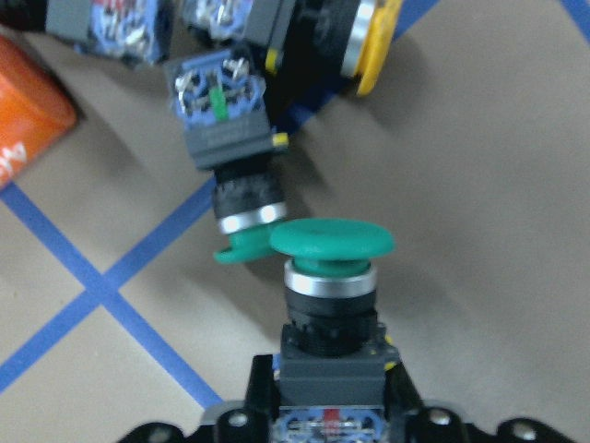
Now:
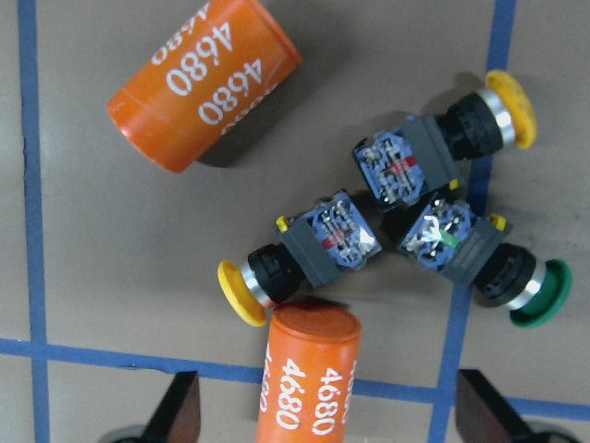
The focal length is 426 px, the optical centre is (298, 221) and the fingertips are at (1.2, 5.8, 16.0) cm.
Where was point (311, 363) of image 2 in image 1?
out of view
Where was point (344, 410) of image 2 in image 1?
out of view
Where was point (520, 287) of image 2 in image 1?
[254, 204]
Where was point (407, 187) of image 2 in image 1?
[224, 16]
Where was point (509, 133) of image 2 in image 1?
[354, 55]
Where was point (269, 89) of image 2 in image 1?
out of view
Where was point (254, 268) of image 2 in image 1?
out of view
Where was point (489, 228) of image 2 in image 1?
[264, 127]
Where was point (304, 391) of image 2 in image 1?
out of view
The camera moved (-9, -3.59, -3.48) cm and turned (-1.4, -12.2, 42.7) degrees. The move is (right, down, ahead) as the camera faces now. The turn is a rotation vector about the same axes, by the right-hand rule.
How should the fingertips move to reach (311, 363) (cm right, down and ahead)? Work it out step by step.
In image 1: out of view, so can't triangulate
Depth: about 19.5 cm
Right of the camera = (x - centre x) * depth / focal length = (311 - 298) * 19.5 / 426 = 0.6 cm
Down from the camera = (y - centre y) * depth / focal length = (363 - 221) * 19.5 / 426 = 6.5 cm
Offset = (right, down, depth) - fingertips = (0.6, 6.5, 19.5) - (1.2, 5.8, 16.0) = (-0.6, 0.7, 3.5) cm
Between the fingers? no
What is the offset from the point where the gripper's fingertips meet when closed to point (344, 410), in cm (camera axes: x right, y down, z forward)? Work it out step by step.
In image 1: out of view, so can't triangulate
Depth: about 21.0 cm
Right of the camera = (x - centre x) * depth / focal length = (344 - 298) * 21.0 / 426 = 2.3 cm
Down from the camera = (y - centre y) * depth / focal length = (410 - 221) * 21.0 / 426 = 9.3 cm
Offset = (right, down, depth) - fingertips = (2.3, 9.3, 21.0) - (1.2, 5.8, 16.0) = (1.1, 3.5, 5.0) cm
Between the fingers? no
